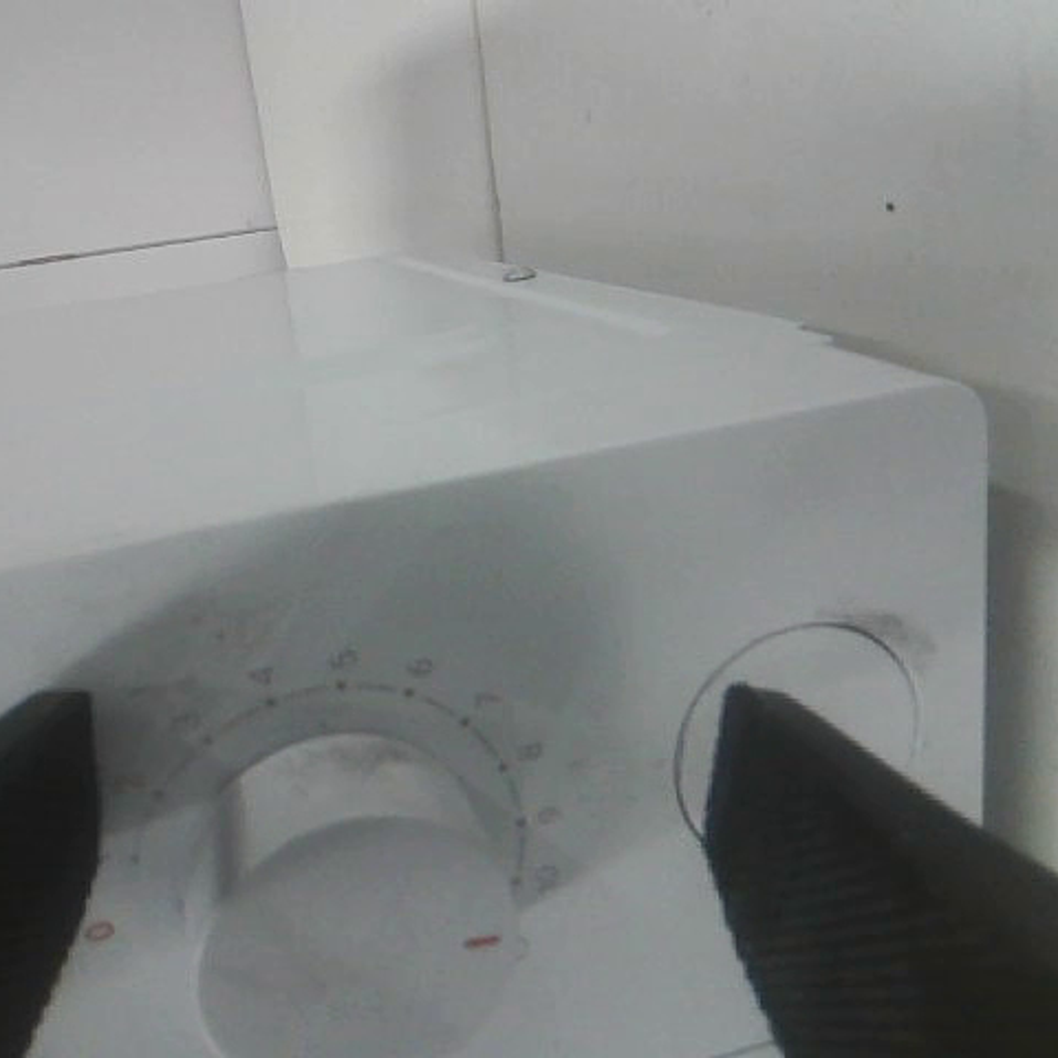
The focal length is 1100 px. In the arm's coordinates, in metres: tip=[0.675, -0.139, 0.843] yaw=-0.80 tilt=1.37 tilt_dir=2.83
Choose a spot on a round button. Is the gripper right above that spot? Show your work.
Round button: at (849, 679)
Where the gripper would land: (399, 775)
Gap right in the image ≈ -0.006 m (measured parallel to the ground, though from here the point appears right of the landing spot)
Gap up in the image ≈ -0.012 m (measured parallel to the ground, though from here the point appears above the landing spot)
Image right, in the arm's axes = (cos(yaw), sin(yaw)) = (cos(-0.80), sin(-0.80)) = (0.697, -0.717)
Image up, in the arm's axes = (-sin(yaw), cos(yaw)) = (0.717, 0.697)
Move = gap right × image right + gap up × image up = -0.006 × (0.697, -0.717) + (-0.012) × (0.717, 0.697) = (-0.013, -0.004) m
New position = tip + move = (0.675, -0.139) + (-0.013, -0.004) = (0.662, -0.143) m
Distance to move = √((-0.013)² + (-0.004)²) = 0.014 m
Lined up (within 0.02 m)? 0.014 < 0.02, so yes
